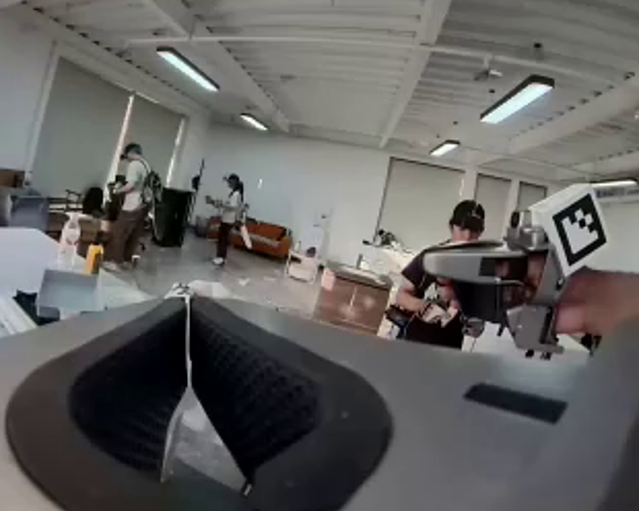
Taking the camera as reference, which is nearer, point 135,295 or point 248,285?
point 135,295

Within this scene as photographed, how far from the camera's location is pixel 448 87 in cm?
310.8

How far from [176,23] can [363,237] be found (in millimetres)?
4446

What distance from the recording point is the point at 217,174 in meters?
5.214

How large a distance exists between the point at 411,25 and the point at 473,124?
2.531 meters

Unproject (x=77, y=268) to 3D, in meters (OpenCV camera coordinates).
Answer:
(-0.903, 0.116, 0.991)

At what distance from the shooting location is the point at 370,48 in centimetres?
249.2

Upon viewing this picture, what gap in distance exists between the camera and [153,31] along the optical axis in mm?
2355

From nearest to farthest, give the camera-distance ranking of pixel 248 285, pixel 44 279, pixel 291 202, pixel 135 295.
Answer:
pixel 44 279 → pixel 135 295 → pixel 248 285 → pixel 291 202

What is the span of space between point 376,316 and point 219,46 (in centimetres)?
339.4

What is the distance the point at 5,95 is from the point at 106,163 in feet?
6.692

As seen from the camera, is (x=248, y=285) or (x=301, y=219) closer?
(x=248, y=285)

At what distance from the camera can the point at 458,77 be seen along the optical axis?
9.225ft

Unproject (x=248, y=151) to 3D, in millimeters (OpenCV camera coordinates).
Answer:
(-1206, -1842, 5350)

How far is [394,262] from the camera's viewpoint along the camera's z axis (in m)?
5.746

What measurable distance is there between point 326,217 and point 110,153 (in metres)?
3.739

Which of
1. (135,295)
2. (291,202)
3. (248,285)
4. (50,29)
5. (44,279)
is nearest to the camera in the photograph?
(44,279)

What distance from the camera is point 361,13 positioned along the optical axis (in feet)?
6.399

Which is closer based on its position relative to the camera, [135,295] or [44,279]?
[44,279]

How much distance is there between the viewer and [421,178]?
5.487m

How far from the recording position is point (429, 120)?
4.390 meters

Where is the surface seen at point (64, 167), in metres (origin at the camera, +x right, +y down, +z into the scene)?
(-3.310, -0.987, 3.082)

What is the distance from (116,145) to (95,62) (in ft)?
4.657
